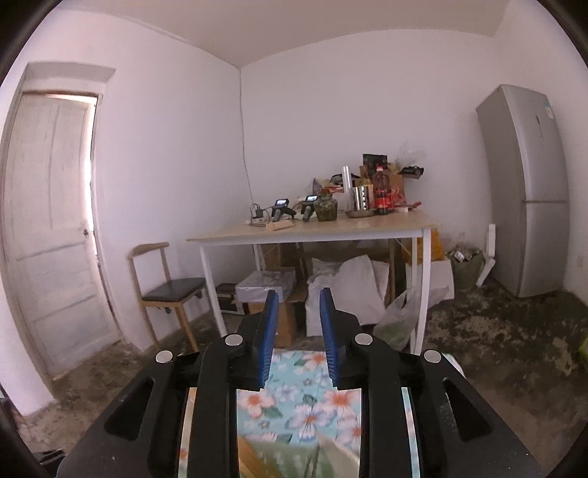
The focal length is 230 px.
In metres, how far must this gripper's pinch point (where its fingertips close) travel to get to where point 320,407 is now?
0.27

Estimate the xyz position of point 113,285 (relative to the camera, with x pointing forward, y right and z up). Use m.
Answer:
(1.050, -1.195, -0.273)

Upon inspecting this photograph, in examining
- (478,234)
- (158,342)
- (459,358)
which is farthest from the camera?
(478,234)

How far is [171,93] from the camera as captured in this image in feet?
4.56

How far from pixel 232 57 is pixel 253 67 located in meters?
0.31

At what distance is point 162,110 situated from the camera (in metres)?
1.34

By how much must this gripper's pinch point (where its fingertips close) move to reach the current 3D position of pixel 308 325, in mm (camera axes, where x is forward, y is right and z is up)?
(1156, 45, -459)

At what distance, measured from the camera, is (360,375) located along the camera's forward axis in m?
0.07

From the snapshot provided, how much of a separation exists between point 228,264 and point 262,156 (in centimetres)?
115.5

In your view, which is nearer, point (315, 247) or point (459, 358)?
point (459, 358)

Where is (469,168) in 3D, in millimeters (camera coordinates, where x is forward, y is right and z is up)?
(1480, 1459, 634)

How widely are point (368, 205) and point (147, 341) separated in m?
1.66

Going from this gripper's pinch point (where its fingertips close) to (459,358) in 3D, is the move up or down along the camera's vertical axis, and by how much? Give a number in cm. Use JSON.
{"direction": "down", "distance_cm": 54.7}

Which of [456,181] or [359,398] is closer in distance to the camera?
[359,398]

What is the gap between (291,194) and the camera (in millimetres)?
2156

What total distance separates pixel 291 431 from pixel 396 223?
2.481 feet

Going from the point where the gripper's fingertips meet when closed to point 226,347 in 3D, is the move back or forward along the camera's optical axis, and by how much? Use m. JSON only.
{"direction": "back", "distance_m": 0.057}

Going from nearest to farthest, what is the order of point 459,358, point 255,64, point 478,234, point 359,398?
1. point 359,398
2. point 459,358
3. point 478,234
4. point 255,64

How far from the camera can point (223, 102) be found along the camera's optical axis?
1992mm

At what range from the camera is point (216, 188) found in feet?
6.35

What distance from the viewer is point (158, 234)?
1.37 m

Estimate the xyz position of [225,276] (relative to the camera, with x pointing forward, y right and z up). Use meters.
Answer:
(1.988, -0.697, -0.313)

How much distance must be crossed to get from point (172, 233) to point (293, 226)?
1017mm

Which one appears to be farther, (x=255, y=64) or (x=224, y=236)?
(x=255, y=64)

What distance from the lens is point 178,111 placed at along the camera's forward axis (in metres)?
1.48

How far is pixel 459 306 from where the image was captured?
1.27 metres

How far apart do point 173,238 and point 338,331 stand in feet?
5.59
